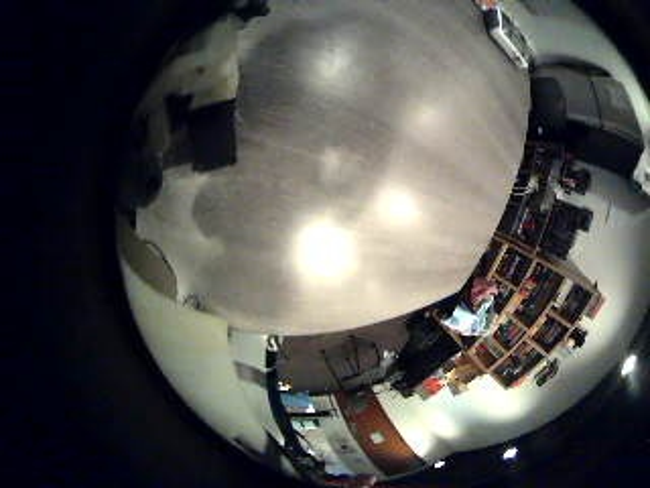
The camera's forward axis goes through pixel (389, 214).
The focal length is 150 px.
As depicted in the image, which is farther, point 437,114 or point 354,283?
point 354,283

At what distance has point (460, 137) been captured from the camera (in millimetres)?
216

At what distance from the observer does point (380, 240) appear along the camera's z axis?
0.213 meters

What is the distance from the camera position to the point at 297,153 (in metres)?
0.133

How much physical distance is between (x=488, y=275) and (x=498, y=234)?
1.594 feet

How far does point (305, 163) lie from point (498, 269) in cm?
212.2

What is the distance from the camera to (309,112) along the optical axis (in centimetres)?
12.4

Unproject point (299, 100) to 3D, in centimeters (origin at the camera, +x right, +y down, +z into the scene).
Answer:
(-9.0, -11.4, 11.5)

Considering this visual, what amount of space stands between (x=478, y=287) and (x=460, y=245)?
1.140 metres

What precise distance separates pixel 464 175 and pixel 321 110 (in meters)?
0.234

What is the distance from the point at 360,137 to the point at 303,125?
62 millimetres

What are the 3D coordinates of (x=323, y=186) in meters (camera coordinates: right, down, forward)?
(-0.072, -0.031, 0.157)

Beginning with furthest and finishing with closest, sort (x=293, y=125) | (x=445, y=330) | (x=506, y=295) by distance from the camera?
(x=445, y=330)
(x=506, y=295)
(x=293, y=125)

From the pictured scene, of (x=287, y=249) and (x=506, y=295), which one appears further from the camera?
(x=506, y=295)

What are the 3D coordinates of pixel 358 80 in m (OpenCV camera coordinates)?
(-0.035, -0.148, 0.131)

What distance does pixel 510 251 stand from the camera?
4.831ft

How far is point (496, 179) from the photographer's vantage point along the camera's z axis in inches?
11.88

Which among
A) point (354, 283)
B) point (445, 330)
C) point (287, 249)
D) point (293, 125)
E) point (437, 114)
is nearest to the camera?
point (293, 125)

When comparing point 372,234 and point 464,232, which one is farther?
point 464,232

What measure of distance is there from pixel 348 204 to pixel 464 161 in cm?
20.1

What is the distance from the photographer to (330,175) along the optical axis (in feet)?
0.512

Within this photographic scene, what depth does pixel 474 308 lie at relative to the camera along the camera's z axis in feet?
3.407

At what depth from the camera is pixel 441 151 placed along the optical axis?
20.9 centimetres
